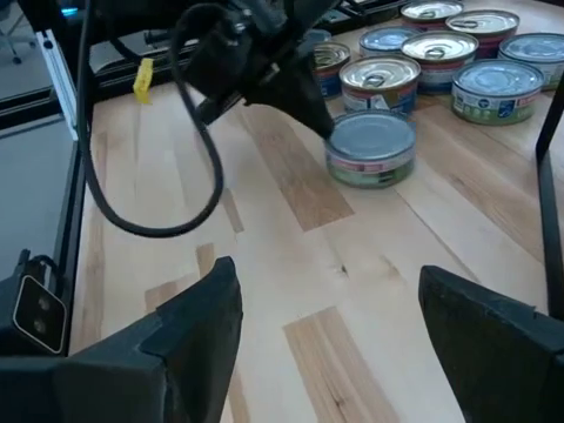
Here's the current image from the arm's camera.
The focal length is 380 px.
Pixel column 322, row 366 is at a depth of 22.5 cm.
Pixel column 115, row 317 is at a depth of 28.1 cm.
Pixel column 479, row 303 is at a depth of 7.6 cm.
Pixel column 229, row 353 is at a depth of 9.6 cm.
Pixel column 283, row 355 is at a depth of 23.5 cm.
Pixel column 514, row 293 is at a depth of 23.6 cm.
